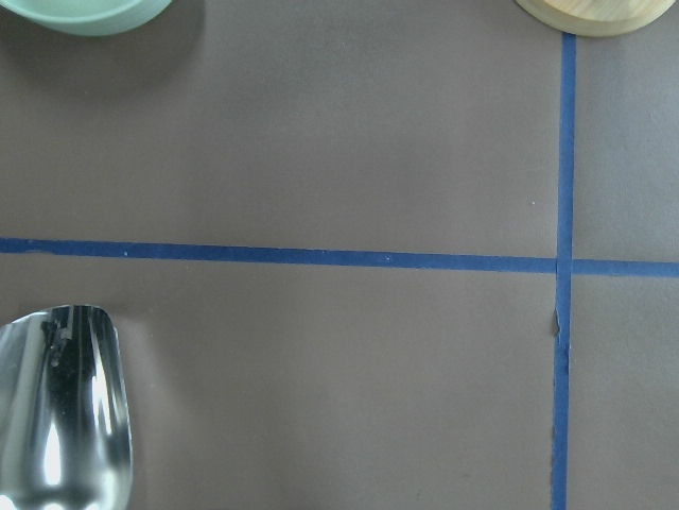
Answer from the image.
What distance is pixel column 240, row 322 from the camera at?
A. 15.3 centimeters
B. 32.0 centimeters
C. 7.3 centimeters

B. 32.0 centimeters

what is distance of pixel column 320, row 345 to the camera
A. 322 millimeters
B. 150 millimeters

A. 322 millimeters

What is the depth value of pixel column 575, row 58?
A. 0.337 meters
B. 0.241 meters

A. 0.337 meters

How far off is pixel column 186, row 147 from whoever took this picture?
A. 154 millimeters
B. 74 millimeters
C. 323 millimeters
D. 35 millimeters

C. 323 millimeters

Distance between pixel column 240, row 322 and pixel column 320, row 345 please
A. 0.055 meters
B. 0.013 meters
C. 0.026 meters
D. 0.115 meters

A. 0.055 meters

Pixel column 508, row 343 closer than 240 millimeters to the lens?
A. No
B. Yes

A. No

